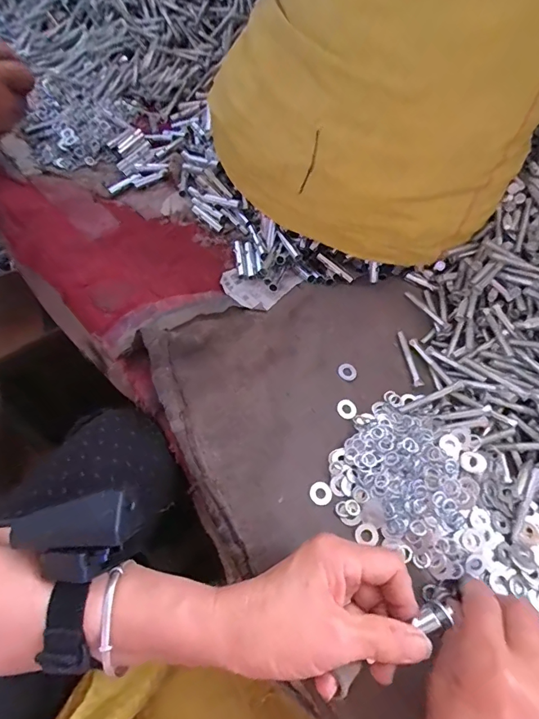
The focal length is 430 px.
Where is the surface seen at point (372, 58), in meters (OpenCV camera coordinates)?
(0.079, -0.232, 0.332)

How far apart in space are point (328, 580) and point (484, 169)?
1.149 ft

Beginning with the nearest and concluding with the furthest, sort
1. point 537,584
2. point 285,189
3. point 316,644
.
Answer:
point 316,644 → point 537,584 → point 285,189

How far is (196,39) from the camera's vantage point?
2.106ft

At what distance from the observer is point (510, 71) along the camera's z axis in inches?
12.84

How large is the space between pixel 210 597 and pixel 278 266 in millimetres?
312

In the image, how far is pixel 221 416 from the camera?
351 mm

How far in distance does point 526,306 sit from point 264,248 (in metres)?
0.258

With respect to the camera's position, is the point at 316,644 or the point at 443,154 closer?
the point at 316,644

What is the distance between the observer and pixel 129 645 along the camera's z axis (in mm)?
246

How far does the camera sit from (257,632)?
22.7cm

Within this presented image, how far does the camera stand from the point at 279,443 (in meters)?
0.347

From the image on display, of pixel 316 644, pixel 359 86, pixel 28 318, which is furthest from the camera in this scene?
pixel 28 318

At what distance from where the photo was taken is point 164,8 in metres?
0.662

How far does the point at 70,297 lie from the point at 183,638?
0.348m

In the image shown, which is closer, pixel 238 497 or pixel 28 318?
pixel 238 497

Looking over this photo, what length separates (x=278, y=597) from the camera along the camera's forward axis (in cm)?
23.6

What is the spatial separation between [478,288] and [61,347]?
45.8 centimetres

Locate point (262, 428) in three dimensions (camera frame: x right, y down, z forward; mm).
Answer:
(-6, 57, 351)

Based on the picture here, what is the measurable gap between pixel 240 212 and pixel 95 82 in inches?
12.86

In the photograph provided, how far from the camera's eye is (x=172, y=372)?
358 mm

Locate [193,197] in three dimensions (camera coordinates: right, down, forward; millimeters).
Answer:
(-87, -185, 494)
